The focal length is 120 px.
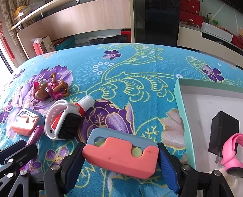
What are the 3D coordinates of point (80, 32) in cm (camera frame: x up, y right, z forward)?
(84.9, -49.8, 123.2)

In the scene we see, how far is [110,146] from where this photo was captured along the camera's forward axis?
3.88 inches

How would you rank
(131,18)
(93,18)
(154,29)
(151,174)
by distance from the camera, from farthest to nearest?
(93,18)
(154,29)
(131,18)
(151,174)

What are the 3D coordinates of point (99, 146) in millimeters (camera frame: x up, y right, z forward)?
(-45, -21, 101)

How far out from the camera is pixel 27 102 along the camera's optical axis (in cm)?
19.9

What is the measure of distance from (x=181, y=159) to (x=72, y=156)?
4.69 inches

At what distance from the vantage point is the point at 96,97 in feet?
0.613

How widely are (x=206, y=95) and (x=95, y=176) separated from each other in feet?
0.708

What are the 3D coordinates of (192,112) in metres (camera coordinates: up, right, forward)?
(-0.017, 0.107, 0.152)

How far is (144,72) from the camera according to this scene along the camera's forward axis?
0.216 metres

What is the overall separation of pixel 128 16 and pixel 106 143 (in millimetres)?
1326

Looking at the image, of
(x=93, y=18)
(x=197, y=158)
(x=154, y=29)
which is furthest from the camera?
(x=93, y=18)

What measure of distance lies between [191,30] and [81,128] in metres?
1.276

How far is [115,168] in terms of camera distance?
0.287 ft

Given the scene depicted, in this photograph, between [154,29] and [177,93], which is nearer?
[177,93]

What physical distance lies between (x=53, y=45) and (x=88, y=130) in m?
1.498

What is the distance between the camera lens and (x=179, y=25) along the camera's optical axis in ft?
2.940

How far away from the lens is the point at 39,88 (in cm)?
18.0

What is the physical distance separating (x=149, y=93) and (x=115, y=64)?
0.328ft

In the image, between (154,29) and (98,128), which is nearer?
(98,128)

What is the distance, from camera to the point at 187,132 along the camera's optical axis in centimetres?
11.4

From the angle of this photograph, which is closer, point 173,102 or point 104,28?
point 173,102

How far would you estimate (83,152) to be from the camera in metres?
0.093
